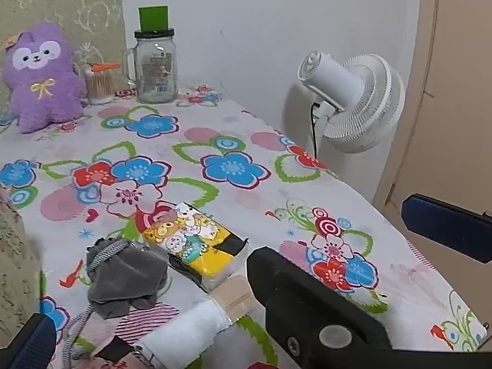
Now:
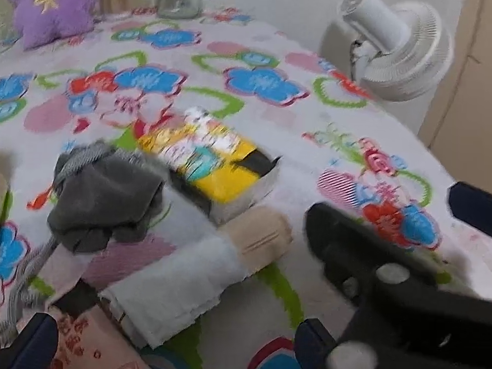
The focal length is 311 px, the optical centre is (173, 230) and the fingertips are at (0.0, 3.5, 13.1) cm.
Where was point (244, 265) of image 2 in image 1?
[228, 318]
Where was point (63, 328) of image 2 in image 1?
out of view
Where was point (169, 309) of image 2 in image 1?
[182, 350]
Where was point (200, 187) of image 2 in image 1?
[192, 266]
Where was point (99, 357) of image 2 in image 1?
out of view
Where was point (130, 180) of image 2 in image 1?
[146, 266]
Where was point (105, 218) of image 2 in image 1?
[131, 294]
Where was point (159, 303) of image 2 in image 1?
[175, 347]
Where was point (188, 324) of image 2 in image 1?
[194, 359]
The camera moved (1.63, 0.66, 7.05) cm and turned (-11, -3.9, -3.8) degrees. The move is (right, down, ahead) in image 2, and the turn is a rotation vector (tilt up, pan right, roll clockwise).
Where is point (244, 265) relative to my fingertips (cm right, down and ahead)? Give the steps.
Match in image 1: (228, 318)
Lens distortion: small
With the camera's turn undone = (228, 318) rotated by (11, 3.9, 3.8) degrees = (244, 261)
Shift in y = 261 - 265 = -4 px, too small to triangulate
Depth ≈ 13.8 cm
Right of the camera = (x - centre x) · depth / focal length = (244 - 173) · 13.8 / 311 = 3.2 cm
Down from the camera = (y - centre y) · depth / focal length = (265 - 230) · 13.8 / 311 = 1.6 cm
Offset = (right, down, depth) - fingertips = (3.2, 1.6, 13.8) - (0.0, 3.5, 13.1) = (3.2, -1.9, 0.7) cm
Is that point where the fingertips would close? maybe
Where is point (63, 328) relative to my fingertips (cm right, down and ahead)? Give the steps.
Match in image 1: out of view, so can't triangulate
Depth ≈ 12.9 cm
Right of the camera ≈ -4.9 cm
Down from the camera ≈ 4.4 cm
Offset = (right, down, depth) - fingertips = (-4.9, 4.4, 12.9) - (0.0, 3.5, 13.1) = (-4.9, 0.9, -0.2) cm
Is that point where the fingertips would close? maybe
